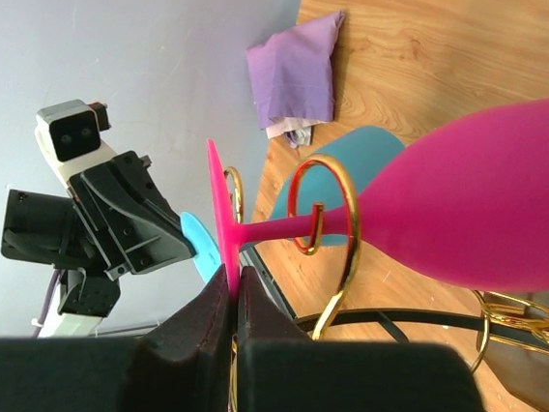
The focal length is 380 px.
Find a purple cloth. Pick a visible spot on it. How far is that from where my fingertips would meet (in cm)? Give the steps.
Where the fingertips would meet: at (237, 275), depth: about 14.9 cm
Purple cloth: at (290, 69), depth: about 56.7 cm
Ahead = object depth - fingertip depth = 56.7 - 14.9 = 41.8 cm
Right of the fingertips: about 6.1 cm
Down from the fingertips: about -25.6 cm
Distance = sqrt(ahead^2 + right^2 + down^2) = sqrt(41.8^2 + 6.1^2 + (-25.6)^2) = 49.4 cm
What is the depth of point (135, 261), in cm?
32.4
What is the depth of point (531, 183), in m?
0.12
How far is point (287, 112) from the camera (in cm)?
57.9
